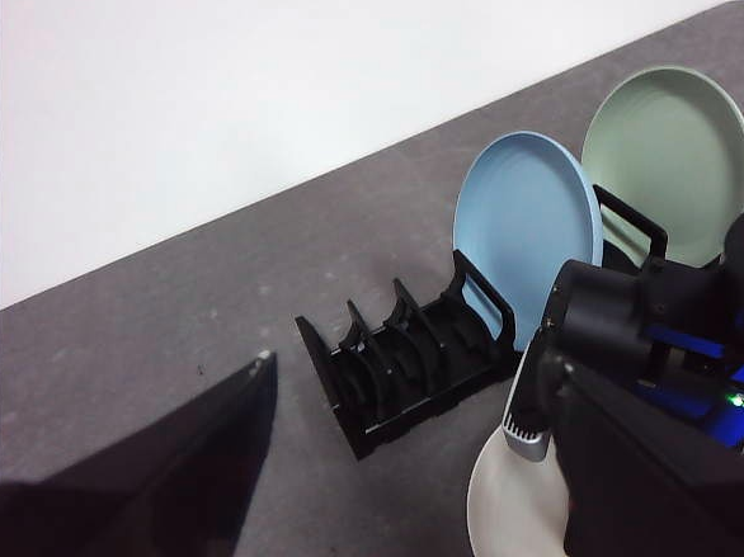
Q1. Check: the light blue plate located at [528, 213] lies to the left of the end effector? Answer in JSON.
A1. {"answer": false}

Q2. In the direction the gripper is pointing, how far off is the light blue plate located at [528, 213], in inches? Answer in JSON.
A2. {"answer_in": 16.6}

